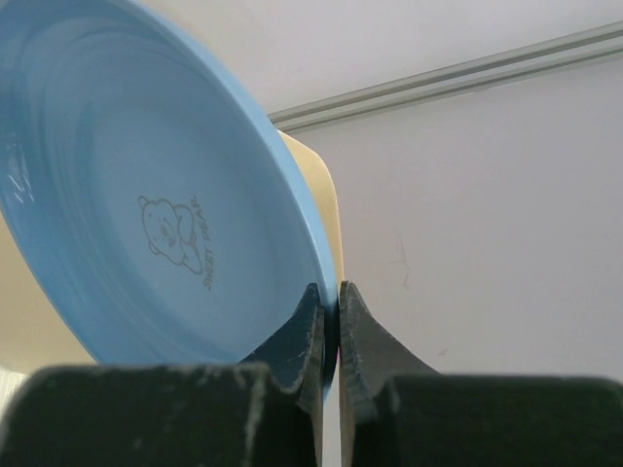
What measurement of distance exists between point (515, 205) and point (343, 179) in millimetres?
243

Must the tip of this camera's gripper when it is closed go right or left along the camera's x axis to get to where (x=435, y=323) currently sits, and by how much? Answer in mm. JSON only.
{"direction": "right", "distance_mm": 150}

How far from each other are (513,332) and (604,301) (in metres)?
0.102

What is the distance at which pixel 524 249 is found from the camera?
49.1 cm

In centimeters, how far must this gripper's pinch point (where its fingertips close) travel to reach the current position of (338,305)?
3.4

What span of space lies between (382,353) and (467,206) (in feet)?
1.609

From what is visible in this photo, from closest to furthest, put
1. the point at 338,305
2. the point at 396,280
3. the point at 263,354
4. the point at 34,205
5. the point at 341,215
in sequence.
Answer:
1. the point at 263,354
2. the point at 338,305
3. the point at 34,205
4. the point at 396,280
5. the point at 341,215

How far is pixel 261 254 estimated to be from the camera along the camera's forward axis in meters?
0.160

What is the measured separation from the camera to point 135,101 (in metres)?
0.158

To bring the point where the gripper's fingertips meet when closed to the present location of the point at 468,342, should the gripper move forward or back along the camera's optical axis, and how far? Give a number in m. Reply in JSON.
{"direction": "forward", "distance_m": 0.354}

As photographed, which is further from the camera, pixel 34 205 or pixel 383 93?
pixel 383 93

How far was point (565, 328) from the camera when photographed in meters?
0.459

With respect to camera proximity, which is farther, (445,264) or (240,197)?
(445,264)

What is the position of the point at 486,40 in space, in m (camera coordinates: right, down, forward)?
(0.216, -0.239, 0.505)

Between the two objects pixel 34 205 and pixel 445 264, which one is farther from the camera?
pixel 445 264

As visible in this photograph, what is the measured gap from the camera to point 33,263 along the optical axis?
0.215m

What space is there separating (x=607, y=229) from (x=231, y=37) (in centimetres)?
54.1

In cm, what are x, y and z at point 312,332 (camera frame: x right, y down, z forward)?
(0.0, 2.2, 9.5)

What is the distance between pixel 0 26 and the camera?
0.156 meters

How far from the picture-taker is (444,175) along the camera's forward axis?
0.552 meters

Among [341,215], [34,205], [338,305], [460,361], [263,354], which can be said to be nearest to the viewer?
[263,354]

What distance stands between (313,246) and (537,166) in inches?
18.66

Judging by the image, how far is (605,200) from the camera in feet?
1.492

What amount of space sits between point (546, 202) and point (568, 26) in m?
0.205

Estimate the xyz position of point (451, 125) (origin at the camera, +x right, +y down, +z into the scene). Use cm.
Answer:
(18.9, -14.5, 55.7)

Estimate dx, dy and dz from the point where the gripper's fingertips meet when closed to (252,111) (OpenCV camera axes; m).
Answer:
(-0.023, -0.052, -0.035)

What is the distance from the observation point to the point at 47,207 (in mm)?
211
